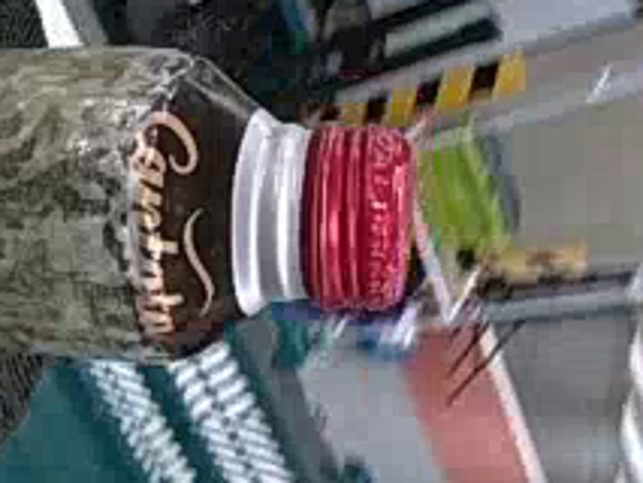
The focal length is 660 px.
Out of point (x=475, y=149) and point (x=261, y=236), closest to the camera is point (x=261, y=236).
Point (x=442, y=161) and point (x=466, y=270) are 1.3 feet apart.
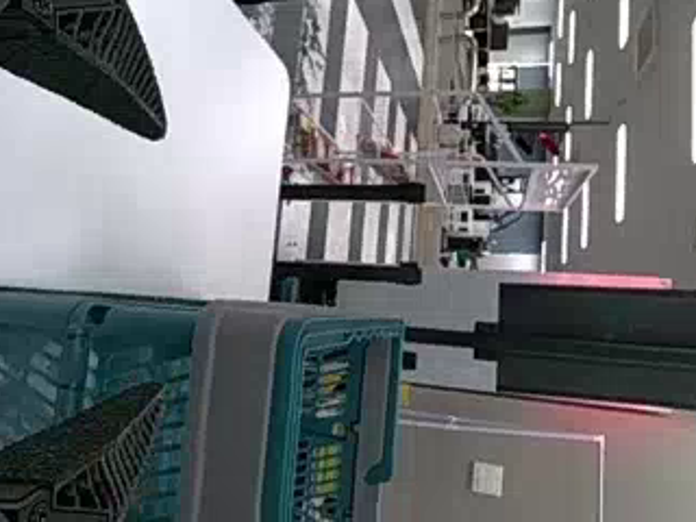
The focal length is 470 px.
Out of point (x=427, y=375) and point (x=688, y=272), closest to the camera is point (x=427, y=375).
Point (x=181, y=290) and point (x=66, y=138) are 0.7 feet apart.
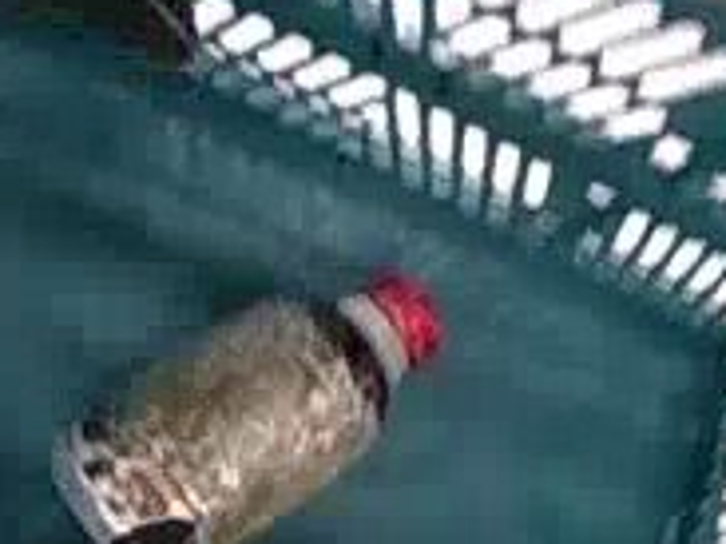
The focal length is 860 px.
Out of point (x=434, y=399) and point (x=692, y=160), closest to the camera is point (x=692, y=160).
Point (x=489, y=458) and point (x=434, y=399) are 0.1 feet apart.
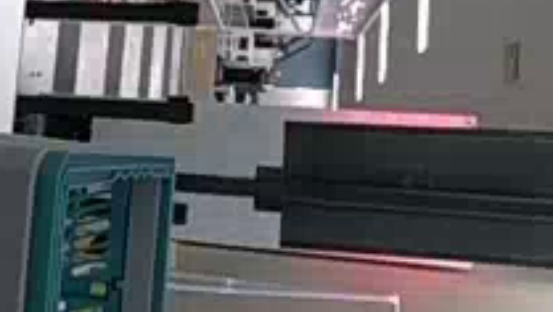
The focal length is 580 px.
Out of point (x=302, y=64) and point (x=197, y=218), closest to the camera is point (x=197, y=218).
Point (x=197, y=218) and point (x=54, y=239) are 6.7 feet apart.
